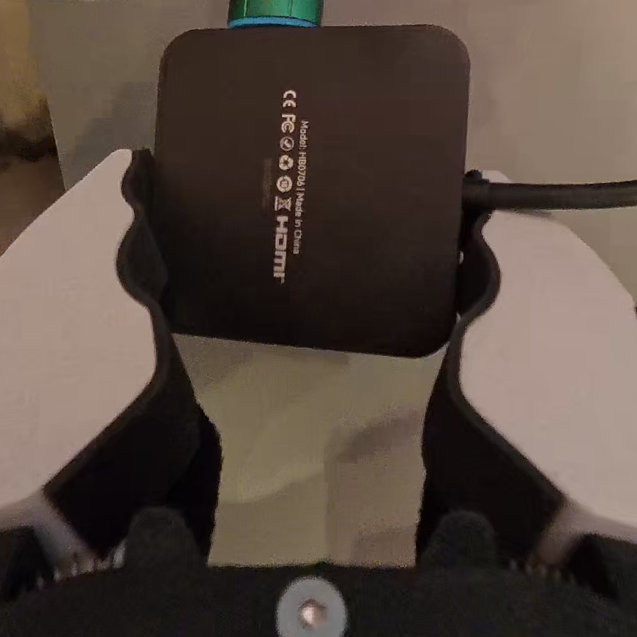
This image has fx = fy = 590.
Find the distance between the surface at 345,83 and the surface at 411,201. Report lengths in centimetres.
2.6 cm
Identify whichever of the surface at 457,504 and the surface at 152,266 lies farther from the camera.
A. the surface at 152,266
B. the surface at 457,504
A
Quick check: how far is the surface at 457,504 from the surface at 258,21?
A. 17.9 cm
B. 4.7 cm
C. 9.2 cm
C
I'm wondering how far the surface at 66,203 is from the surface at 162,383.
A. 2.7 cm
B. 4.8 cm
C. 8.7 cm
B
At what distance from the camera does the surface at 258,21 appear?
A. 10.9 cm
B. 16.2 cm
C. 24.1 cm
D. 35.9 cm
A
